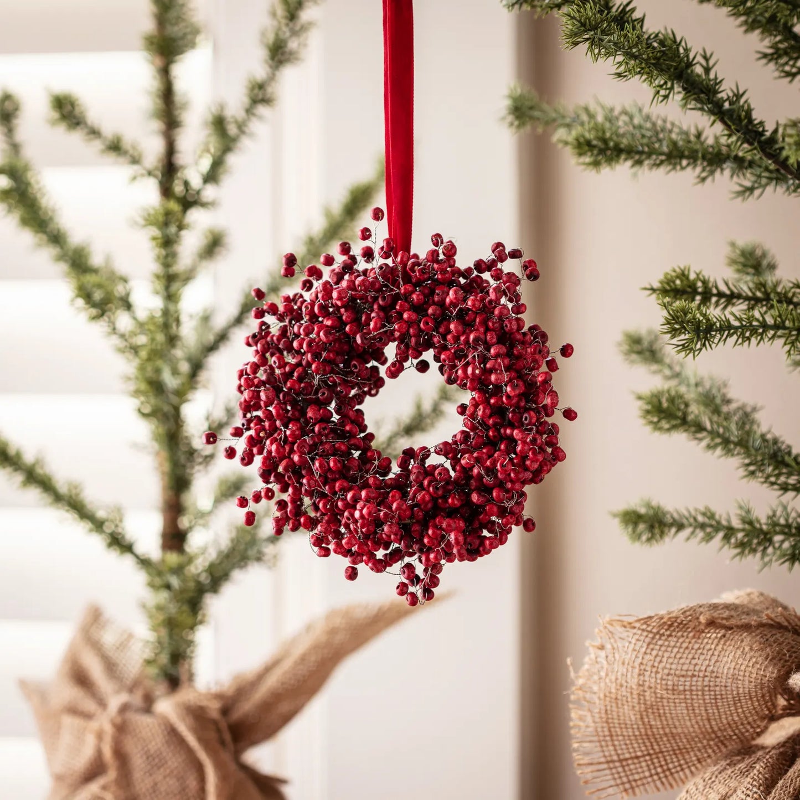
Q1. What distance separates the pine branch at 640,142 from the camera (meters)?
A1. I'd estimate 0.454 meters.

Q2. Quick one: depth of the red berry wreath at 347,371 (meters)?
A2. It's 0.423 meters away.

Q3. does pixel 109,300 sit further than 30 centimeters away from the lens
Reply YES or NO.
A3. YES

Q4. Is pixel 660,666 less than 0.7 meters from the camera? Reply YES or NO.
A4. YES

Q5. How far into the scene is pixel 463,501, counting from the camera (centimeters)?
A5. 41.1 centimeters from the camera.

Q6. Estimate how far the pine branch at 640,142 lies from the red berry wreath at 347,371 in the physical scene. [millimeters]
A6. Looks like 145 millimeters.

